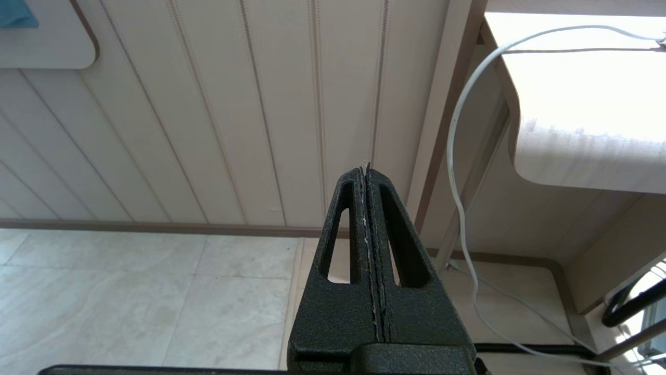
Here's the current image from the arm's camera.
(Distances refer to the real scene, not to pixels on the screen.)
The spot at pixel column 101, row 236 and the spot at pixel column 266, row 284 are 54.6 cm apart.
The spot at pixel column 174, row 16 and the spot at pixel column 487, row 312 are 96.8 cm apart.
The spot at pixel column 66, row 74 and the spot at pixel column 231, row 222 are 51.9 cm apart.
